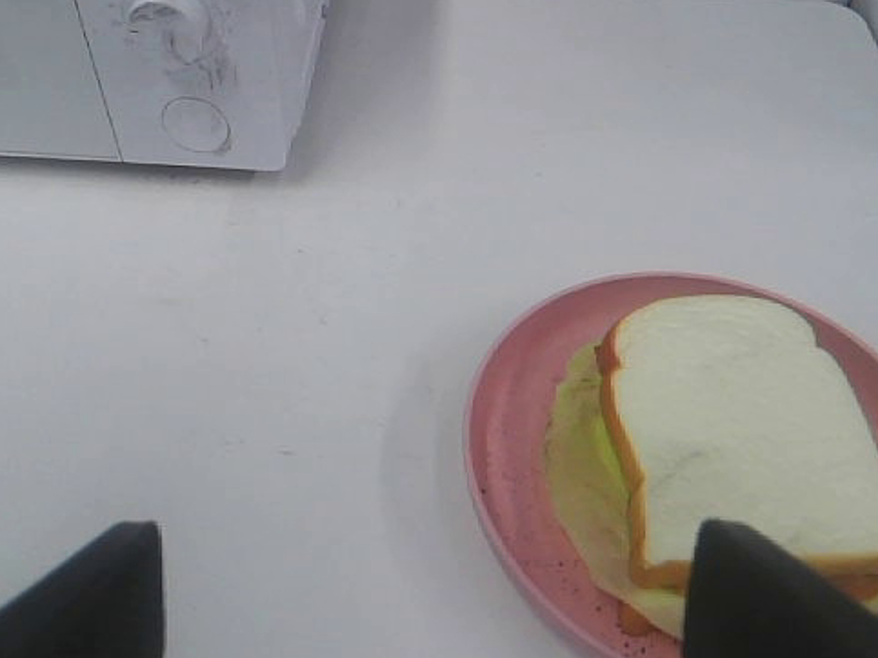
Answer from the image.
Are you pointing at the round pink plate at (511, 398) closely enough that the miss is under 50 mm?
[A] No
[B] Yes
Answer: A
